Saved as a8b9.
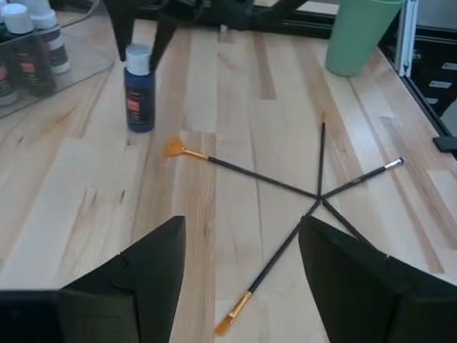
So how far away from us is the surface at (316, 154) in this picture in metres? 0.384 m
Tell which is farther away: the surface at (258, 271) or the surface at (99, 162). the surface at (99, 162)
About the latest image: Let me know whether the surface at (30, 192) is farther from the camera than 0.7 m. no
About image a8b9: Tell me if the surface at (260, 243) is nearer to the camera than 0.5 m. yes
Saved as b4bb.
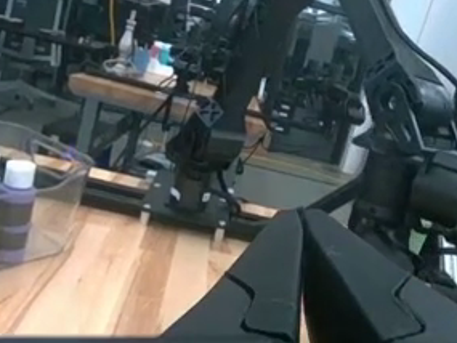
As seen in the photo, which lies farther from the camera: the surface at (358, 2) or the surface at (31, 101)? the surface at (31, 101)
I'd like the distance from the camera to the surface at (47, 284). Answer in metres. 0.524 m
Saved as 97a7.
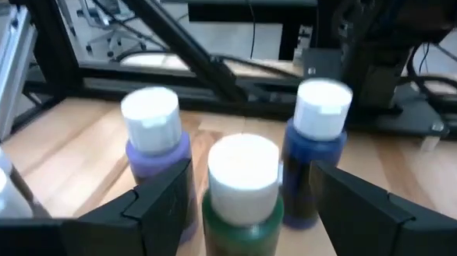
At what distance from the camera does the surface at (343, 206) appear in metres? 0.081 m
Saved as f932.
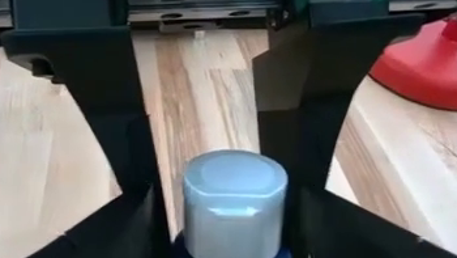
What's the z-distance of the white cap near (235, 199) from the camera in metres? 0.105 m
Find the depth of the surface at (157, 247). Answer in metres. 0.115 m
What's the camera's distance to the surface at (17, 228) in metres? 0.257 m
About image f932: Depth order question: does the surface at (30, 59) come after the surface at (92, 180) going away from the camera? no
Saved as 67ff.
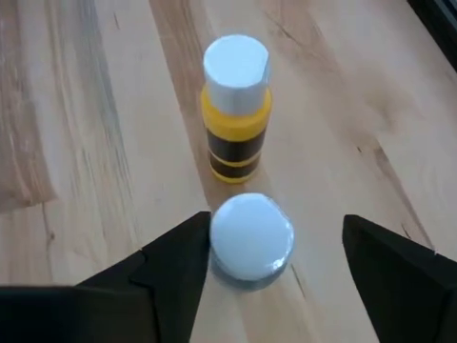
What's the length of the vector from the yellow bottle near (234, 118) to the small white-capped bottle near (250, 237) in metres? 0.061 m
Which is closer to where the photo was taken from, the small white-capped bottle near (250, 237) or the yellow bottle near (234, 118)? the small white-capped bottle
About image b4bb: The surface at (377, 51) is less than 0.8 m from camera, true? yes
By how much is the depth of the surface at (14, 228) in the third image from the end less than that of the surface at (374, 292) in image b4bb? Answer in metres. 0.034 m
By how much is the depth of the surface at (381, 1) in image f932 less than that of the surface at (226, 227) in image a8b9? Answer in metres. 0.185 m
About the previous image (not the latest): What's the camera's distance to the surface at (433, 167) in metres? 0.349 m
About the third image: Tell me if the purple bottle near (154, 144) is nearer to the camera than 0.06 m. no
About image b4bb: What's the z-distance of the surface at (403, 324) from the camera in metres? 0.061 m
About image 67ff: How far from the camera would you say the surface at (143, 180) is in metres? 0.210 m
